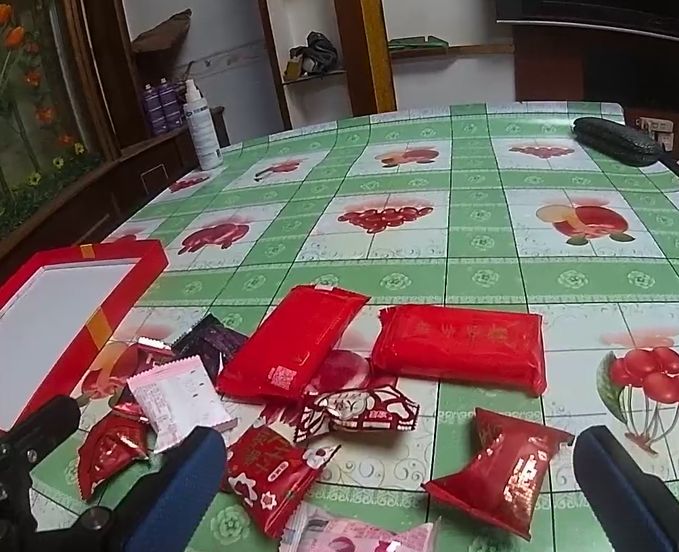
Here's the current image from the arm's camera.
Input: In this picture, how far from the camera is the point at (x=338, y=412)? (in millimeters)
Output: 202
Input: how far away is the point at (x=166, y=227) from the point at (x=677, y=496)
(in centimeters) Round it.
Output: 60
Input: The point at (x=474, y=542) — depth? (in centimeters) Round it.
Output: 15
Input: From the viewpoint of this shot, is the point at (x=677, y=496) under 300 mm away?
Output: Yes.
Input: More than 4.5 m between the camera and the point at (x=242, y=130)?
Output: No.
